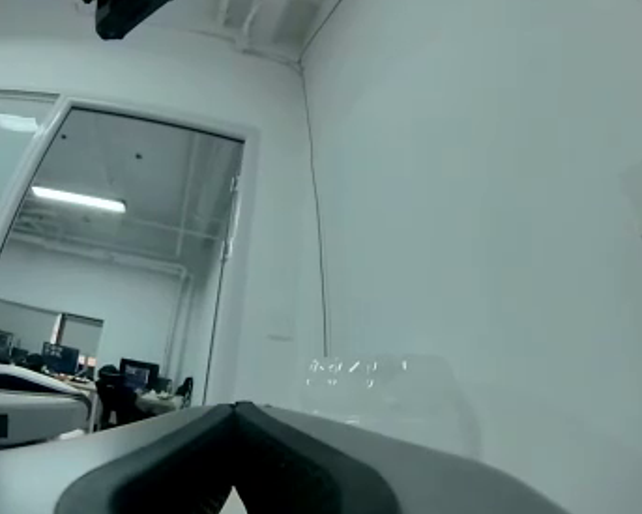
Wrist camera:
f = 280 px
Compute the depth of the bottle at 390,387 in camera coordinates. The estimated depth of the bottle at 390,387 from the camera is 35 cm.
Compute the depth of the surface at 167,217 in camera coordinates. The estimated depth of the surface at 167,217 from the camera is 361 cm.
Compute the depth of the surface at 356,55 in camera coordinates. The estimated depth of the surface at 356,55 from the camera is 103 cm.
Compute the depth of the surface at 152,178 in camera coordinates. The estimated depth of the surface at 152,178 from the camera is 310 cm.
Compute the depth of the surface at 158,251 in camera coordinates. The estimated depth of the surface at 158,251 from the camera is 401 cm.
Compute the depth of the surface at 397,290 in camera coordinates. The estimated depth of the surface at 397,290 from the camera is 66 cm.
